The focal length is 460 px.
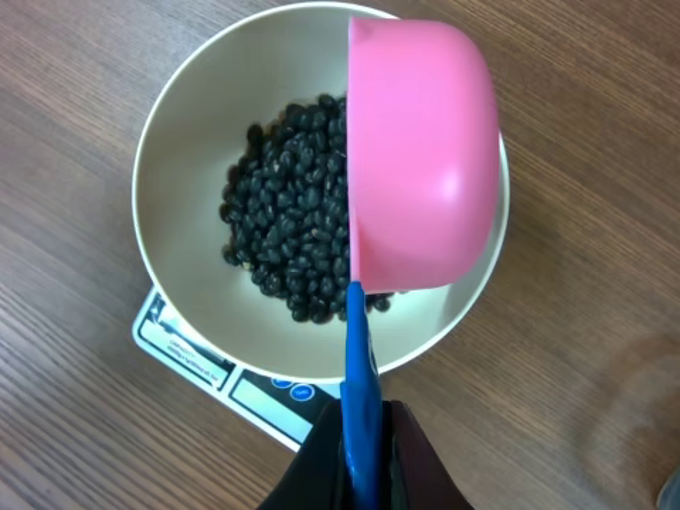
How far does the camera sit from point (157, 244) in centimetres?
22.2

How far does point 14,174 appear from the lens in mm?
339

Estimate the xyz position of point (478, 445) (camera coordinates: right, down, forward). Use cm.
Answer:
(9.0, 12.4, 29.3)

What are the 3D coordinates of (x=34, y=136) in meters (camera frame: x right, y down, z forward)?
(-0.215, -0.084, 0.336)

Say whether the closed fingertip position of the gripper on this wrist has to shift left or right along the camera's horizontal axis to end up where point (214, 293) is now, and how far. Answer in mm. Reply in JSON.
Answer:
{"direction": "left", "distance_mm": 70}

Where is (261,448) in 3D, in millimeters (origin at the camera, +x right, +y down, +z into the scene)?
(-53, 131, 314)

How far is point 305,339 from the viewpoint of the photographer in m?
0.240

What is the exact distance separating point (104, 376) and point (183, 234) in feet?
0.515

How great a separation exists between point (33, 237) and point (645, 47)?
1.413 feet

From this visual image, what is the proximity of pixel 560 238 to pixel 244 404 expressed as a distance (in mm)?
228

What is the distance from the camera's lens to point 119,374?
32.9 centimetres

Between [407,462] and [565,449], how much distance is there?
275mm

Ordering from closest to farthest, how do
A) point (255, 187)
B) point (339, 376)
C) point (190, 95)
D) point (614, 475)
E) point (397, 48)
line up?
point (397, 48), point (339, 376), point (190, 95), point (255, 187), point (614, 475)

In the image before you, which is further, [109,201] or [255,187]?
[109,201]

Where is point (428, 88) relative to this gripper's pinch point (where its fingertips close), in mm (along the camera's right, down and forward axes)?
(16, -77, 20)

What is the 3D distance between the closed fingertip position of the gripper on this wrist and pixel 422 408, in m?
0.219

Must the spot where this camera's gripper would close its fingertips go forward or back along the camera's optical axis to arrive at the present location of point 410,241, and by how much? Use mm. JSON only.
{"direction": "forward", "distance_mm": 22}

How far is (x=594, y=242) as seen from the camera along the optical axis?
0.281m

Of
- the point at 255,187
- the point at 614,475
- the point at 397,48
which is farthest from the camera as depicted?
the point at 614,475

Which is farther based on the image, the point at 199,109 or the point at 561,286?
the point at 561,286

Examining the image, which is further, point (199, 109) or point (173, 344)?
point (173, 344)

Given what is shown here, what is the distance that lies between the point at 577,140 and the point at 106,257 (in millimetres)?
325

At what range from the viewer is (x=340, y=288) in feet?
0.836

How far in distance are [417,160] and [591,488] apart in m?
0.282

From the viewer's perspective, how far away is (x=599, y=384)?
281 mm

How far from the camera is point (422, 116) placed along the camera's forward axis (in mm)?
113

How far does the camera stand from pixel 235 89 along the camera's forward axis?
238 mm
